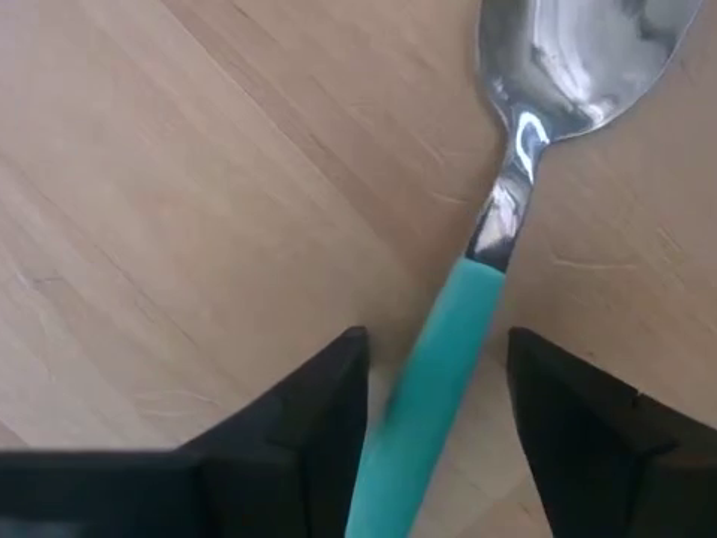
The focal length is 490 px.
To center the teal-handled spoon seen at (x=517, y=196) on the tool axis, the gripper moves 0.5 in right and 1.4 in up.
